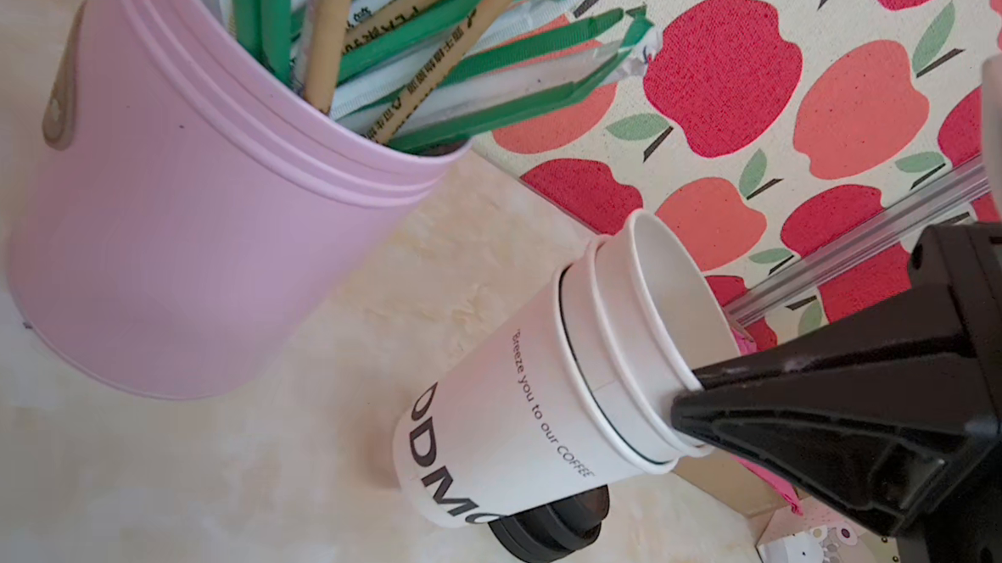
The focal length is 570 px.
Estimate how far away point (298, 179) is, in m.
0.158
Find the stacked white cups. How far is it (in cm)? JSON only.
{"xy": [534, 429], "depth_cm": 21.2}
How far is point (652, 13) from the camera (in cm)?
49.6
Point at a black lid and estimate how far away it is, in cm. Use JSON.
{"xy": [547, 539], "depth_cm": 34.1}
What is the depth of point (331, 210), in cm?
17.1
